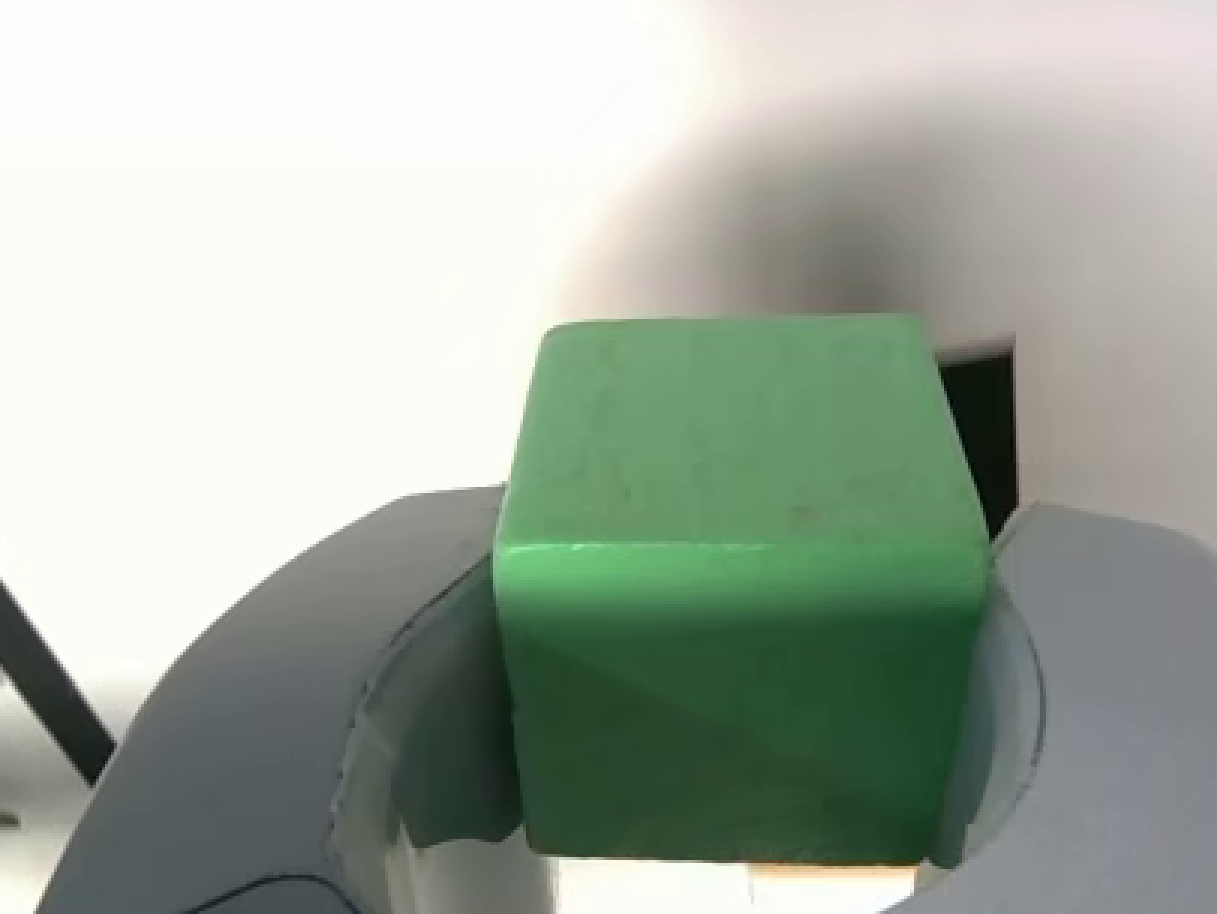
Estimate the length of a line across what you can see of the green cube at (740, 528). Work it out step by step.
Actual span ≈ 5.3 cm
Opposite edges: (740, 320), (740, 858)
Apparent span = 858 - 320 = 538 px
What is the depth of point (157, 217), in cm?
25.5
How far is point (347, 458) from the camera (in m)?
0.291
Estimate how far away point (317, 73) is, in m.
0.233
